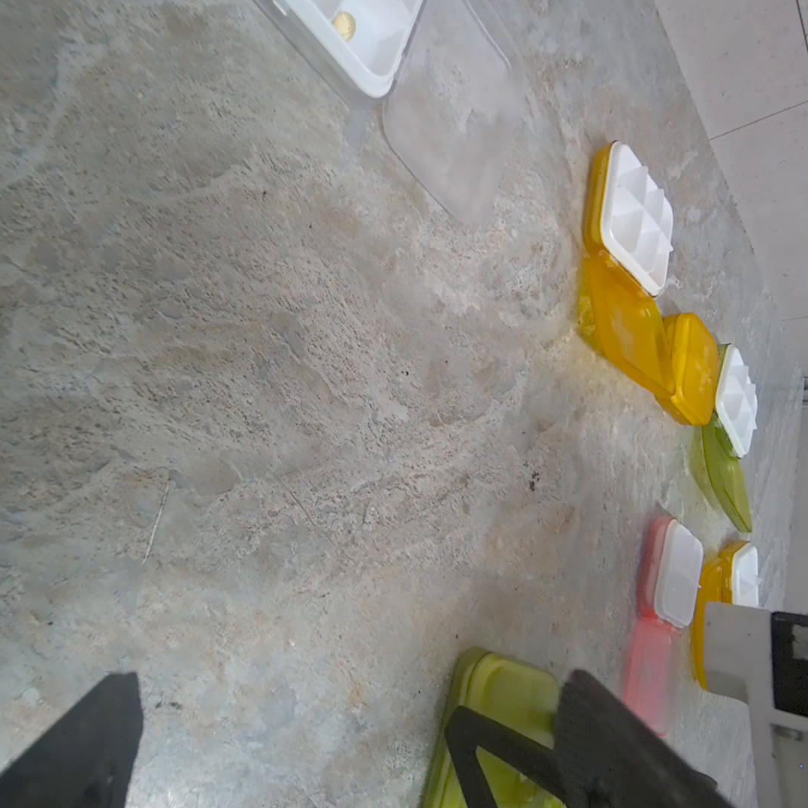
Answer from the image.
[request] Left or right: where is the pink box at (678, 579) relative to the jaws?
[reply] Right.
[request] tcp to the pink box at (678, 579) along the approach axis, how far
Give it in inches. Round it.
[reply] 8 inches.
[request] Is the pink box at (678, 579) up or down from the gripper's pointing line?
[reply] Down.
